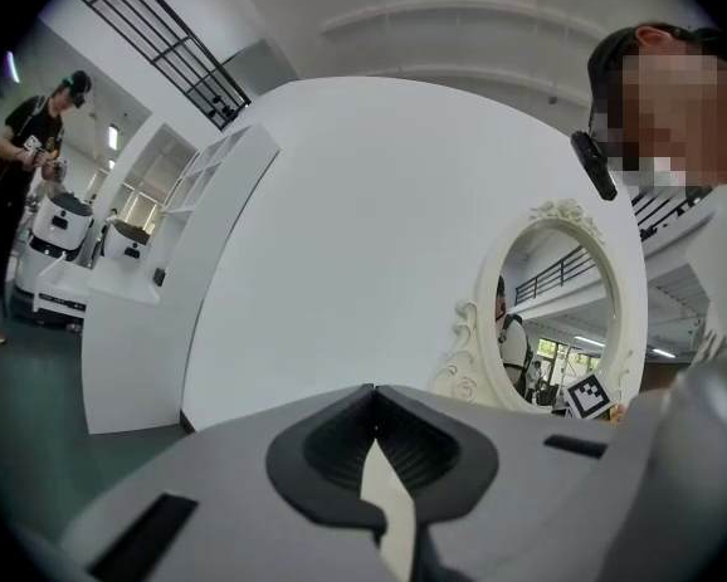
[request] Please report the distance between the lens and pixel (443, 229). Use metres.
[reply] Looks like 0.585 m.
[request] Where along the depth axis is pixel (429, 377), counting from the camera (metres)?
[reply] Approximately 0.489 m.
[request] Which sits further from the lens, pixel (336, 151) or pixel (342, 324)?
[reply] pixel (336, 151)
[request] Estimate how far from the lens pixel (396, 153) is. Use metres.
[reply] 0.739 m from the camera.
